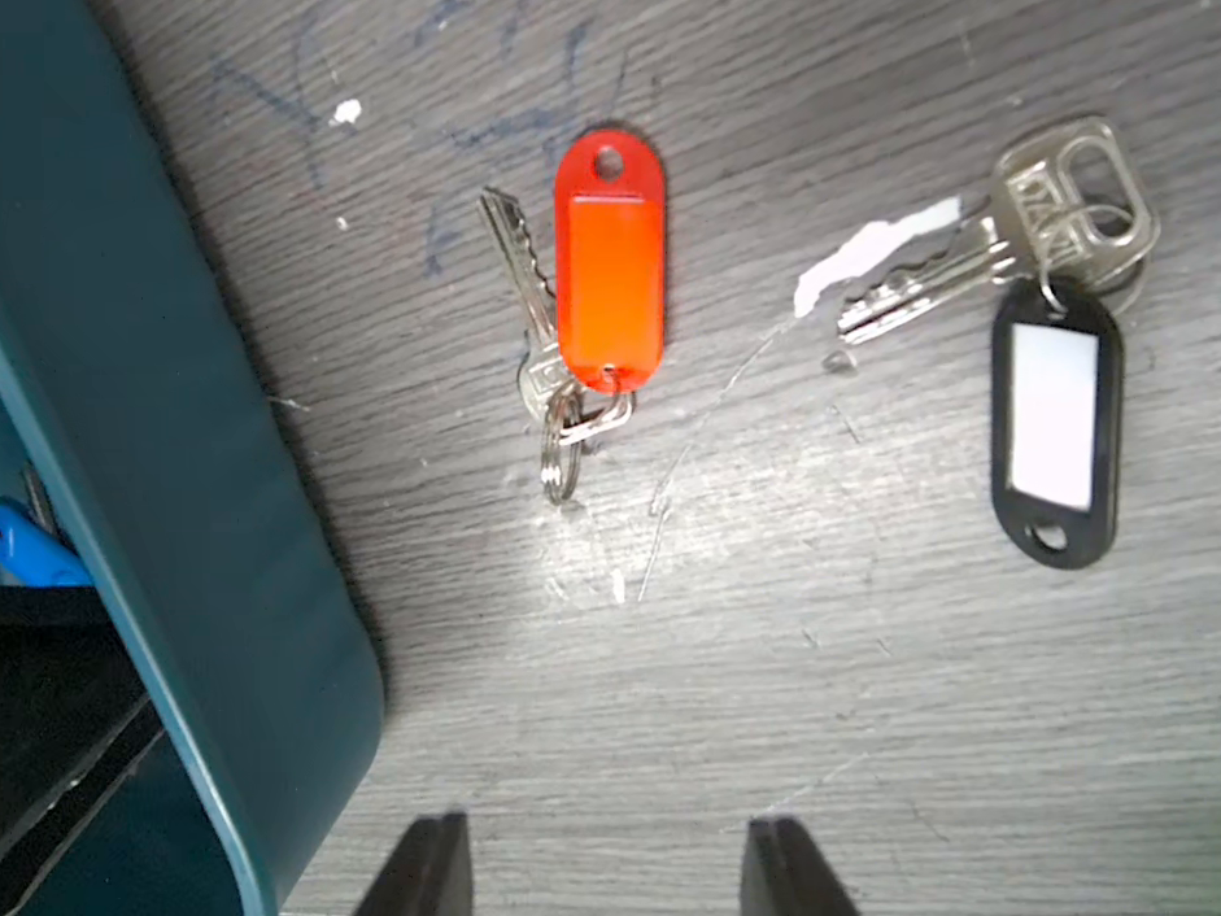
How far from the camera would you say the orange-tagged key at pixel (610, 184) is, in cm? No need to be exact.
17 cm
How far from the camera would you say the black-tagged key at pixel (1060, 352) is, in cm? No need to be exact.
15 cm
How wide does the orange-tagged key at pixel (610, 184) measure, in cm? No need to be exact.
2 cm
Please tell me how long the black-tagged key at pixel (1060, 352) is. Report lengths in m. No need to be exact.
0.05 m
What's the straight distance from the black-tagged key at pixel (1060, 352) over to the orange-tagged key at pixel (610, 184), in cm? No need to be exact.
9 cm
